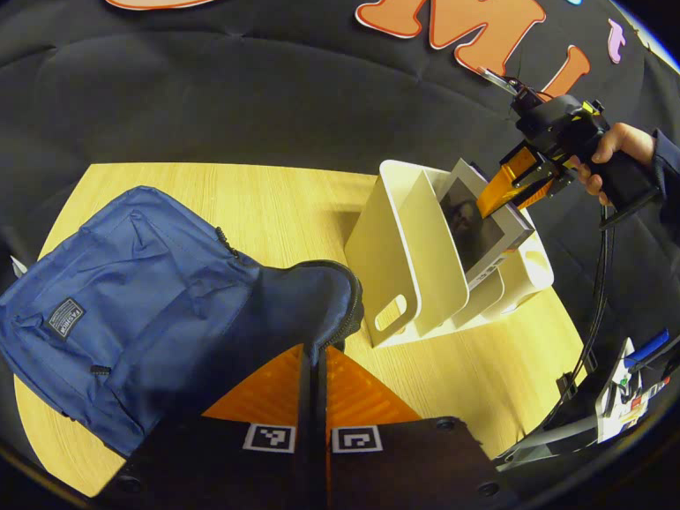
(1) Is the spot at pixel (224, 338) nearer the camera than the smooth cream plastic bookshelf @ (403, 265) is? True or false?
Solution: true
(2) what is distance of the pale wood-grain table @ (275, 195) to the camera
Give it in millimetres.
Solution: Close to 542 mm.
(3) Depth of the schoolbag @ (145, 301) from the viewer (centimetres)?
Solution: Approximately 24.2 cm.
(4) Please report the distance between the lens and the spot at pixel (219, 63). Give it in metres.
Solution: Approximately 0.323 m.
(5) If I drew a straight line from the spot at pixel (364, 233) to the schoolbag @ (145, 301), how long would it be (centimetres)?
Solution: roughly 32.6 cm
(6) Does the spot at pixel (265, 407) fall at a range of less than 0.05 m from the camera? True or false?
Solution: false
